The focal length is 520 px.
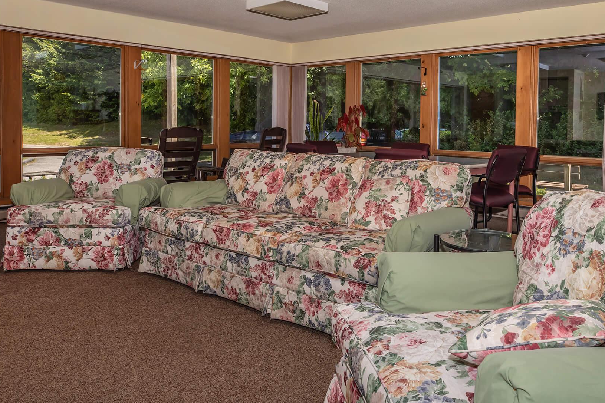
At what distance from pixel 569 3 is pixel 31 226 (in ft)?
18.2

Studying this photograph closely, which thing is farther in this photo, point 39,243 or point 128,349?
point 39,243

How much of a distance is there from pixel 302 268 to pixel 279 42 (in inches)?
246

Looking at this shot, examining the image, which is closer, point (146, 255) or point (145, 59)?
point (146, 255)

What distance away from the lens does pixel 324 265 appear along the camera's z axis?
2813 mm

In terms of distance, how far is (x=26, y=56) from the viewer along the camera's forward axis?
617cm

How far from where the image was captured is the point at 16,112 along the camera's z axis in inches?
242

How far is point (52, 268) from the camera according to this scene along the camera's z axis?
4.21 m

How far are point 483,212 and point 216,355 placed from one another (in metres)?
2.73

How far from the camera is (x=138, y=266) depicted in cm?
431

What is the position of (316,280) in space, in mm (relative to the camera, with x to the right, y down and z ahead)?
(85, 432, 2885)

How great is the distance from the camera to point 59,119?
21.2ft

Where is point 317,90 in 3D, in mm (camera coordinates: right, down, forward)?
(253, -1843, 8530)

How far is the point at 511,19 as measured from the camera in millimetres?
5859

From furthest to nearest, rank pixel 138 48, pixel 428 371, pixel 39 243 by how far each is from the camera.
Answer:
1. pixel 138 48
2. pixel 39 243
3. pixel 428 371

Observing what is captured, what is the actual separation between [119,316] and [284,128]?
509 centimetres

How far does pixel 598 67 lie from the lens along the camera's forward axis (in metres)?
5.46

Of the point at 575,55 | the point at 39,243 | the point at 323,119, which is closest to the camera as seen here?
the point at 39,243

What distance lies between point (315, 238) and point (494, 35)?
442cm

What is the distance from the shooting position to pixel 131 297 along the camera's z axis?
3.58m

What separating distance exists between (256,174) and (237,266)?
3.39 feet

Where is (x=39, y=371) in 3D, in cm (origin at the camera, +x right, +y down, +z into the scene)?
(-119, 77, 256)

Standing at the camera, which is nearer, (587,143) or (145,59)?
(587,143)
